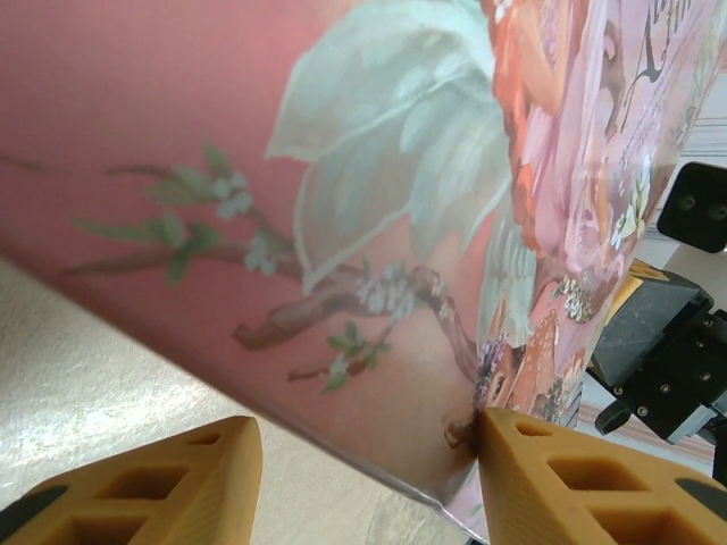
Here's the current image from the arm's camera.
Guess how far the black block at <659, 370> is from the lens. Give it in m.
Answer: approx. 0.21 m
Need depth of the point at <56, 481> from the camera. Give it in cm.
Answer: approx. 7 cm
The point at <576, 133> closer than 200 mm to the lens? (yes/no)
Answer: yes
